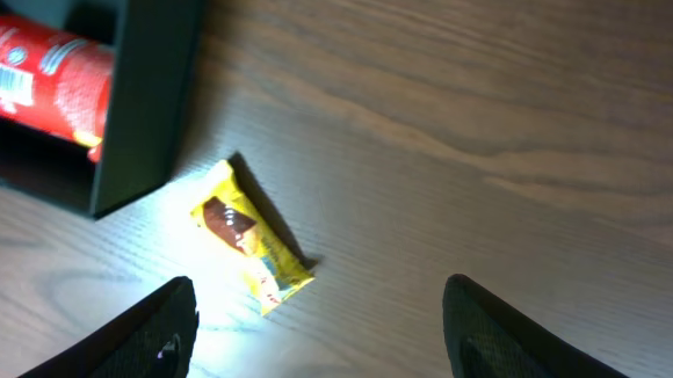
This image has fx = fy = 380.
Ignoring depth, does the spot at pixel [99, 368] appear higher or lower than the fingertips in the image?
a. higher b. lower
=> b.
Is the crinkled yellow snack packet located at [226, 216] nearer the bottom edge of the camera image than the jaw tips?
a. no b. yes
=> a.
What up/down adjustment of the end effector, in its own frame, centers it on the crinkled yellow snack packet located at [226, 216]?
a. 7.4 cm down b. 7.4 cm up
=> a.
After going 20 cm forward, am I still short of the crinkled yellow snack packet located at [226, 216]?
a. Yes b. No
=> b.
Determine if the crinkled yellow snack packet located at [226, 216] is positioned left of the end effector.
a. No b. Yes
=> b.
